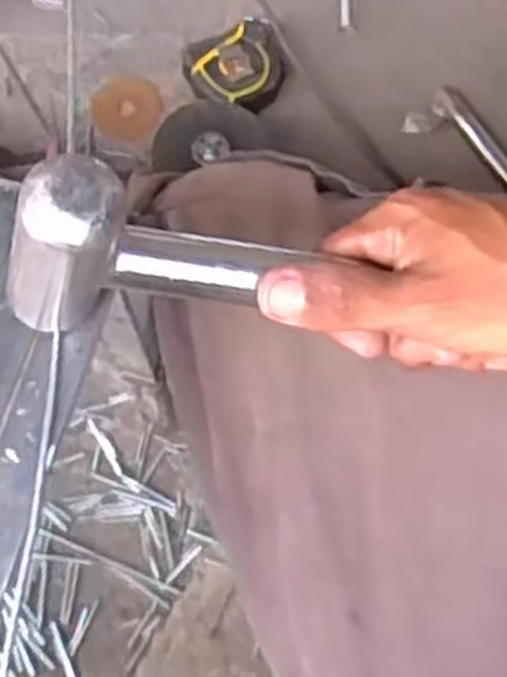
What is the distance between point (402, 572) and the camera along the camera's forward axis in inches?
15.91

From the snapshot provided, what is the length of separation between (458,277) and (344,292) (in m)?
0.042

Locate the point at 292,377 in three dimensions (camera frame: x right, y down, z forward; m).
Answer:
(0.017, 0.016, 0.461)

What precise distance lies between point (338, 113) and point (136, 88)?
184 mm

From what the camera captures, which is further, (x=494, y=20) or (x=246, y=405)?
(x=494, y=20)

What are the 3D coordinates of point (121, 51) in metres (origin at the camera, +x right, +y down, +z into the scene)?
(-0.123, -0.266, 0.916)

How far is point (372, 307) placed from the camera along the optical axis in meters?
0.382

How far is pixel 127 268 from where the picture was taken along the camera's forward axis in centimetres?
38.5

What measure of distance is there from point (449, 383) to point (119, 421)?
1.369 ft

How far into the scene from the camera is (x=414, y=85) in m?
0.901

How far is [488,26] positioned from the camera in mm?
927

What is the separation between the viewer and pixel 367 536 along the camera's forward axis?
1.363 feet

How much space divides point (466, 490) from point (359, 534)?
0.150 ft

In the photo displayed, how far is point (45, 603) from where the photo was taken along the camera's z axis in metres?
0.781

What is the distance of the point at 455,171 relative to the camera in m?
0.877

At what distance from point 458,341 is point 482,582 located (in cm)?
8.9

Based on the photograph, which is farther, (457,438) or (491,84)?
(491,84)

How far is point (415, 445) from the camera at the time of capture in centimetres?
43.0

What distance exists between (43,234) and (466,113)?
2.035 ft

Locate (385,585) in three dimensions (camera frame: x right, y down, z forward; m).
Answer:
(0.049, 0.091, 0.404)
